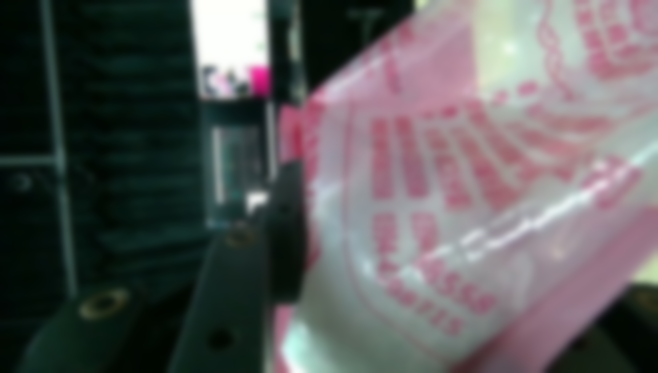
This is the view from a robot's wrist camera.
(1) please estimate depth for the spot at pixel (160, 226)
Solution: The spot at pixel (160, 226) sits about 2.38 metres away.
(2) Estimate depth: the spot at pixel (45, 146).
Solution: It's roughly 2.25 metres from the lens.
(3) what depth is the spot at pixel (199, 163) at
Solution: Maybe 2.40 metres.
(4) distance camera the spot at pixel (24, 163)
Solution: About 2.23 metres from the camera.
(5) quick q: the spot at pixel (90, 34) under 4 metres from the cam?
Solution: yes
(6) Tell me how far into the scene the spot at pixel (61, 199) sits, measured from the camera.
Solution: 2.27 metres from the camera.
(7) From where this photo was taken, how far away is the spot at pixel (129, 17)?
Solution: Its depth is about 2.29 metres.
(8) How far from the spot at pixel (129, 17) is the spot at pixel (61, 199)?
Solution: 1.33 metres or so.
